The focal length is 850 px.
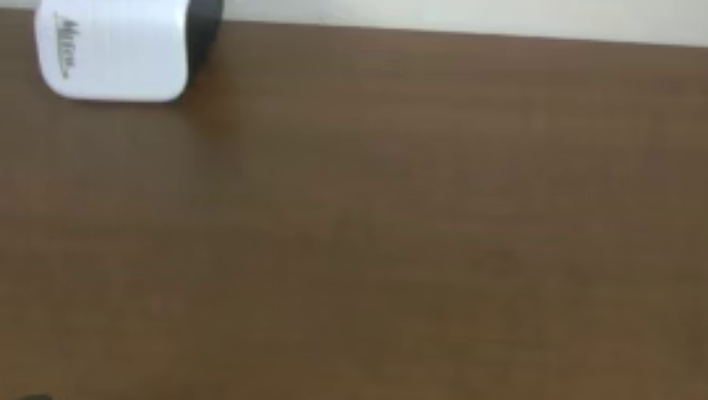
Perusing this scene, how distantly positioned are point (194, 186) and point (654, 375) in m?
0.254

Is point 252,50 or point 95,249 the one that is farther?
point 252,50

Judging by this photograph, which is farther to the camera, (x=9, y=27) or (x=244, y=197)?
(x=9, y=27)

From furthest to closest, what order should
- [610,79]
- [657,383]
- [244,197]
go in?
[610,79]
[244,197]
[657,383]

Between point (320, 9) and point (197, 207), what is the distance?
245 millimetres

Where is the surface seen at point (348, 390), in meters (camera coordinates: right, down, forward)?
(0.000, 0.073, 0.337)

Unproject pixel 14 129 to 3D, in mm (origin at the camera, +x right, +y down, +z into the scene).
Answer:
(-195, -43, 524)

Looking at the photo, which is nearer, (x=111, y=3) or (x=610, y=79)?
(x=111, y=3)

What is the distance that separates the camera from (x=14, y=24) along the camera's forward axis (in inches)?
25.83

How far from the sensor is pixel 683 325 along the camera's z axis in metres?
0.352

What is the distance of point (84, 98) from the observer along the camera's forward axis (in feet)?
1.784

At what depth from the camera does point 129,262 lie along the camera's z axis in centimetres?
41.2

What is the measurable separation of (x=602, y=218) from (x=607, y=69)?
182 mm

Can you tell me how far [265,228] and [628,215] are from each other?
0.596ft

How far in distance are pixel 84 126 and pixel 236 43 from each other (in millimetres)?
137

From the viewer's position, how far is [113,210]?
0.448 metres

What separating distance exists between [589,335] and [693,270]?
0.070m

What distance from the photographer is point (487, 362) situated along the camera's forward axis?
34.3 cm

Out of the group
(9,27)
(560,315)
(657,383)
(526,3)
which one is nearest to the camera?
(657,383)

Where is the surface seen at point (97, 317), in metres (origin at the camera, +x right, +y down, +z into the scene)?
(-0.105, 0.048, 0.381)

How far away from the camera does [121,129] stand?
0.519 meters

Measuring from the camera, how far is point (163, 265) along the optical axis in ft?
1.342

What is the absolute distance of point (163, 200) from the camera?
0.453m
